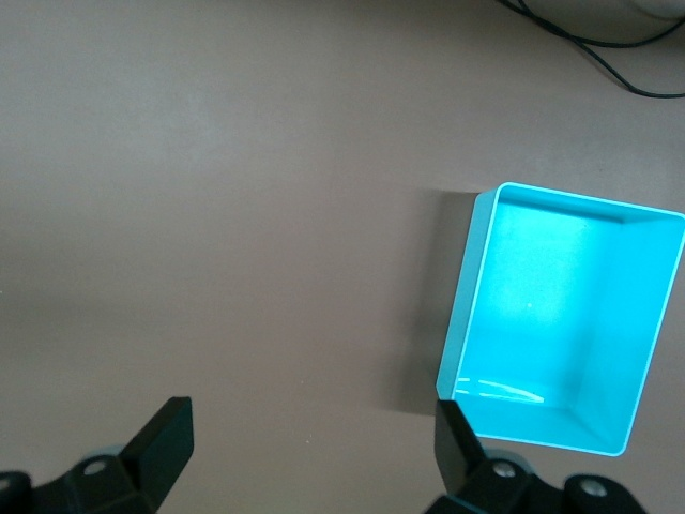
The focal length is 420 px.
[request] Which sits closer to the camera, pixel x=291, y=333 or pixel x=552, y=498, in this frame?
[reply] pixel x=552, y=498
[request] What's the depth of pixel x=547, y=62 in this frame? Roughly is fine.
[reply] 57 cm
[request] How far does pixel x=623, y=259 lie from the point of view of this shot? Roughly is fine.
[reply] 59 cm
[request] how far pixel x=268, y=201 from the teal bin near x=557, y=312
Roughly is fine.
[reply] 45 cm
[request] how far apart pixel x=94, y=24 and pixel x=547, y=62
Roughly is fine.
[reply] 62 cm
